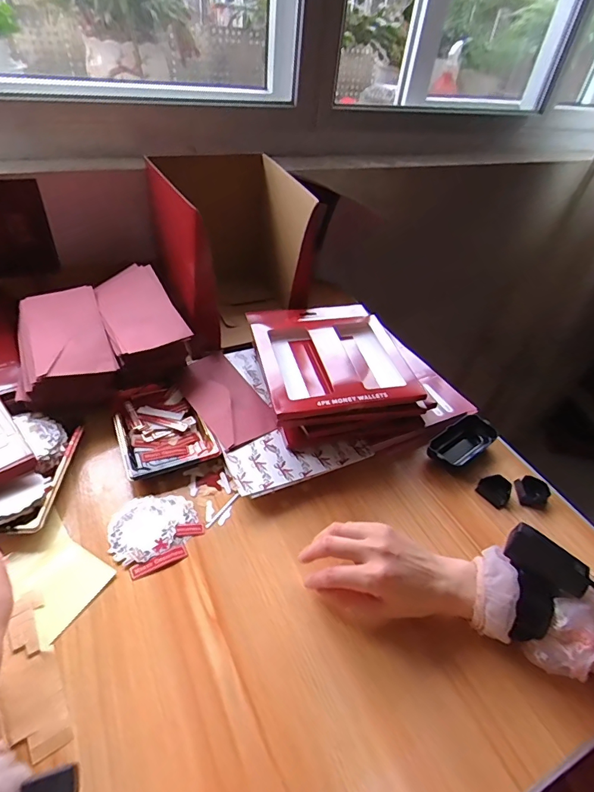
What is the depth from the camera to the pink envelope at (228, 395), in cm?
61.2
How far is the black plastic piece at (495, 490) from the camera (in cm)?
55.7
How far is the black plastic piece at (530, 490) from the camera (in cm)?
55.9
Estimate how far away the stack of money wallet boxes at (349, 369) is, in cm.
64.2
